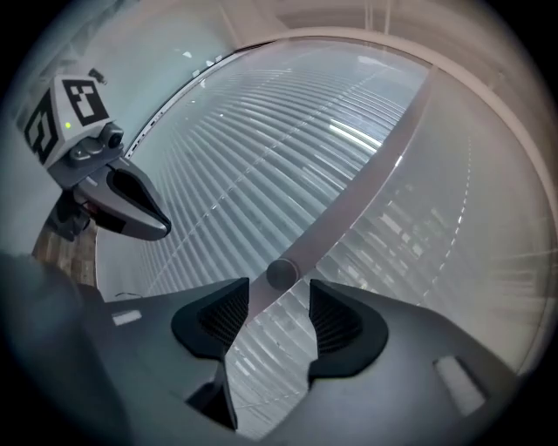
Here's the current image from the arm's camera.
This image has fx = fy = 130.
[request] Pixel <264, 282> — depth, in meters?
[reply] Looks like 0.131 m.
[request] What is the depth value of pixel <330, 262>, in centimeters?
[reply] Pixel <330, 262> sits about 13.1 cm away.
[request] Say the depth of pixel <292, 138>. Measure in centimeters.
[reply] I'd say 19.9 cm.
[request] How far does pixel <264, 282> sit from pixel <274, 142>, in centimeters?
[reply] About 21.5 cm apart.
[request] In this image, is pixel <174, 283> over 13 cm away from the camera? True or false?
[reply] true
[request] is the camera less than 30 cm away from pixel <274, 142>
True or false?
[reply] true
